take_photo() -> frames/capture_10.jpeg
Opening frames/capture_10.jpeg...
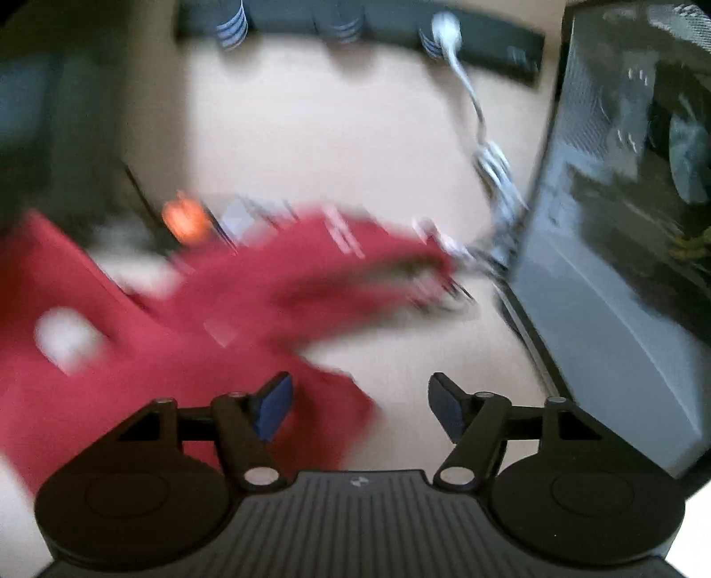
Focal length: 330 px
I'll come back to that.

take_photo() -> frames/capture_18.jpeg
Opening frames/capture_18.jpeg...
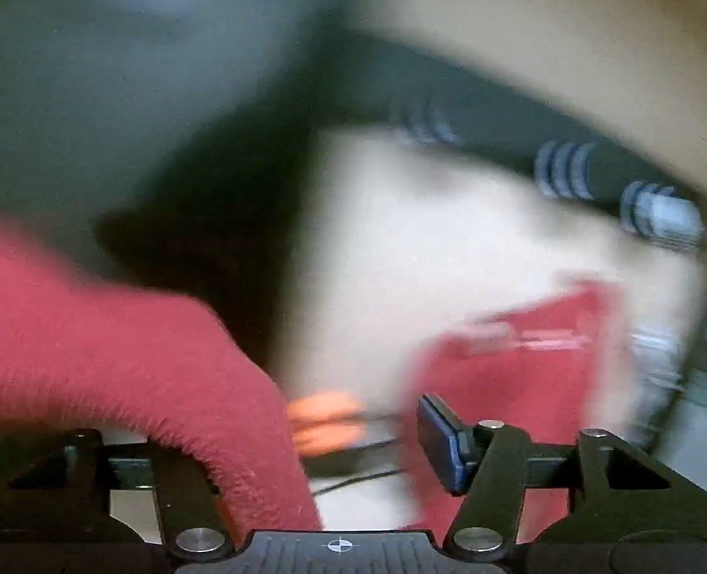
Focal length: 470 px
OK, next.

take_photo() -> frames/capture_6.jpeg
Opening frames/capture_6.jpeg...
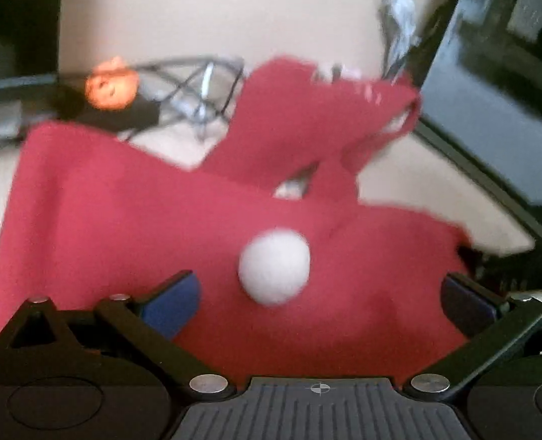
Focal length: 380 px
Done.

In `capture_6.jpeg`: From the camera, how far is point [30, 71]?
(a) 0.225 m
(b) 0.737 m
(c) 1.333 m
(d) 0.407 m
a
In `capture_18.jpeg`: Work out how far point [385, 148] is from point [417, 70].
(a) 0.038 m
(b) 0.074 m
b
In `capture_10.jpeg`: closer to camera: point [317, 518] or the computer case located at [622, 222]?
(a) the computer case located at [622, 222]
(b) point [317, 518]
b
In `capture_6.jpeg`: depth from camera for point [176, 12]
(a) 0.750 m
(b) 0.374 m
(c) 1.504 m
b
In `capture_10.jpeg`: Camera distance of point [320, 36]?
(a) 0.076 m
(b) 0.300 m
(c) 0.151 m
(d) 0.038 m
b
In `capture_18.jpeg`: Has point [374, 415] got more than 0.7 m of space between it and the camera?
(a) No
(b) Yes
a
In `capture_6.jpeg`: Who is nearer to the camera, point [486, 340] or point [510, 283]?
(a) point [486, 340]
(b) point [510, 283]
a
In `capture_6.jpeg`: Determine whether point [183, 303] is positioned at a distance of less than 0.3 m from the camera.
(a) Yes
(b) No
a
